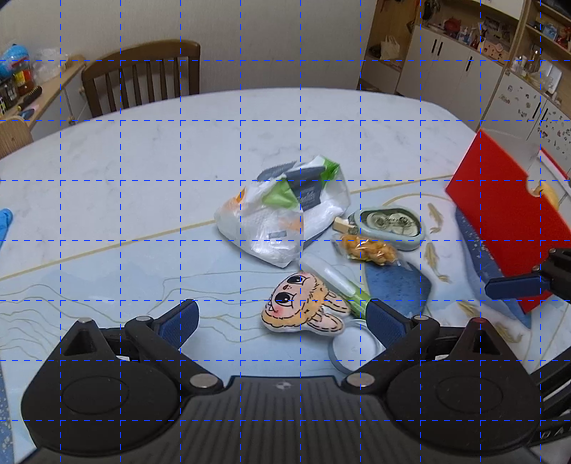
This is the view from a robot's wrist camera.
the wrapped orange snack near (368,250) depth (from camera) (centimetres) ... 22.3
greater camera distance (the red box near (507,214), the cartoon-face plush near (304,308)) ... red box
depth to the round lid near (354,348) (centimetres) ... 18.0
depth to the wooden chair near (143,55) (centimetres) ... 68.9
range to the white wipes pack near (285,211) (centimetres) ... 21.0
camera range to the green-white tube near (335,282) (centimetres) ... 19.7
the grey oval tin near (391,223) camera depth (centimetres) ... 24.7
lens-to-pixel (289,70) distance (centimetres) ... 104.5
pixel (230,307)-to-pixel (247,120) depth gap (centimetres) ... 17.0
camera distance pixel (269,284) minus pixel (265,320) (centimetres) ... 3.8
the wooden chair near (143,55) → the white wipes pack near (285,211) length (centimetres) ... 93.4
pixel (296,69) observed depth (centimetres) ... 105.2
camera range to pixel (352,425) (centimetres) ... 4.3
